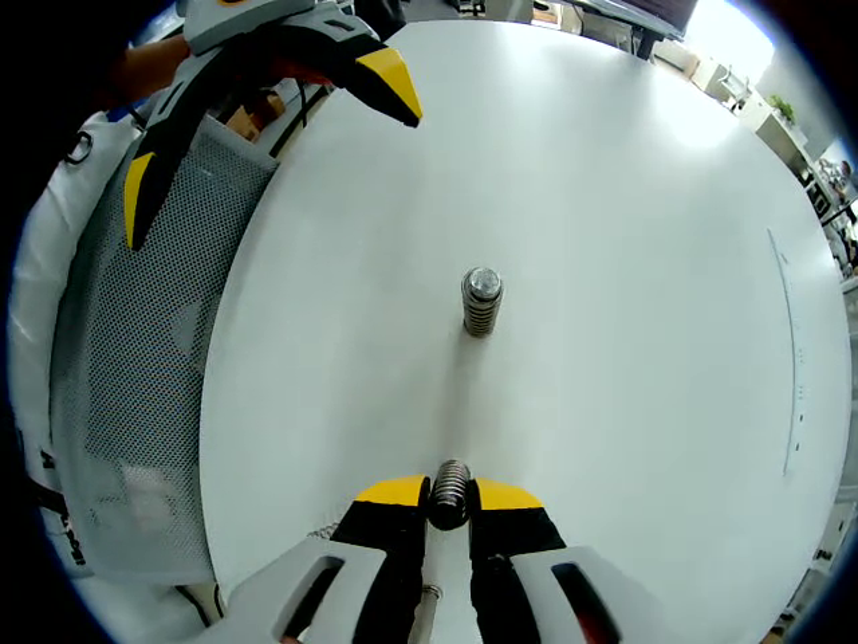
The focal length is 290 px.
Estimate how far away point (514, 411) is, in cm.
14.5
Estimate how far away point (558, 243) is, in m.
0.160
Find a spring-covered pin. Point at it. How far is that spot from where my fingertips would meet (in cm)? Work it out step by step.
Where the fingertips would meet: pixel (450, 473), depth ≈ 12.5 cm
Spring-covered pin: pixel (481, 299), depth ≈ 10.1 cm
Ahead = object depth - fingertip depth = 10.1 - 12.5 = -2.4 cm
Right of the fingertips ≈ 1.0 cm
Down from the fingertips ≈ -7.7 cm
Straight-line distance = sqrt(ahead^2 + right^2 + down^2) = sqrt((-2.4)^2 + 1.0^2 + (-7.7)^2) = 8.1 cm
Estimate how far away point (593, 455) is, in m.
0.136
